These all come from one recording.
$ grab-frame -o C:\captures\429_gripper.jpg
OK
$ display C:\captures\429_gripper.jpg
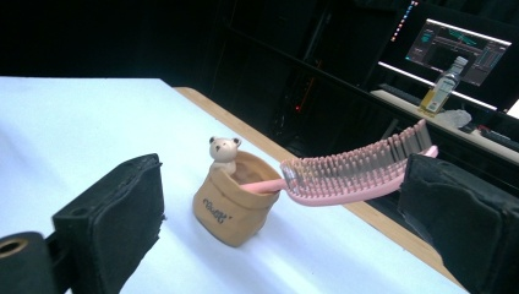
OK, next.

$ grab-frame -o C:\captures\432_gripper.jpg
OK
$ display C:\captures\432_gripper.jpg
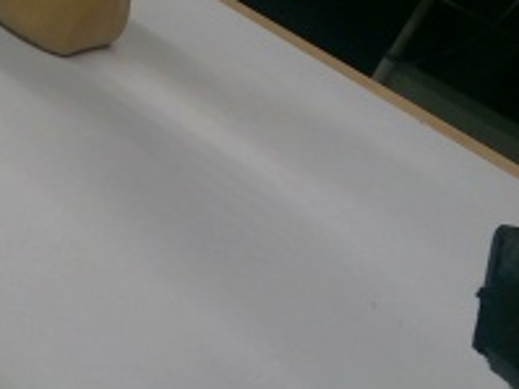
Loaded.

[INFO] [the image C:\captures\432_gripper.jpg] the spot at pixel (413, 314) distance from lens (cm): 23.4
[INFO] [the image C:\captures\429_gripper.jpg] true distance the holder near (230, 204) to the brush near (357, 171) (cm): 12.6
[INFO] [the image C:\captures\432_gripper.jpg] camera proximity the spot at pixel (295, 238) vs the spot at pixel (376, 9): spot at pixel (295, 238)
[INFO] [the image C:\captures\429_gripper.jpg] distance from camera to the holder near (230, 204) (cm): 26.1
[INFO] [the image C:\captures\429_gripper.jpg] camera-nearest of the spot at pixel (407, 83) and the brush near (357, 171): brush near (357, 171)
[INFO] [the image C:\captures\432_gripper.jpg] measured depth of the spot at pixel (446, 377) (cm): 21.3
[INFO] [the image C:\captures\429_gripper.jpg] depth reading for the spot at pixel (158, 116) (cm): 47.5
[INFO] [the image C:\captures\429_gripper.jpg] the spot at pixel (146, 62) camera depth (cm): 130.6
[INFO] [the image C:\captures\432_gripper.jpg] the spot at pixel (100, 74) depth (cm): 28.2
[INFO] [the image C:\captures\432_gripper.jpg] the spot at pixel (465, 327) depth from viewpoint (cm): 24.2
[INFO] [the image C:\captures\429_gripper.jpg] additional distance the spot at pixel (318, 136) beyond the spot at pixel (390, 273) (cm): 154.2
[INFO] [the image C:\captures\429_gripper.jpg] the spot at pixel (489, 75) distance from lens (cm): 122.0
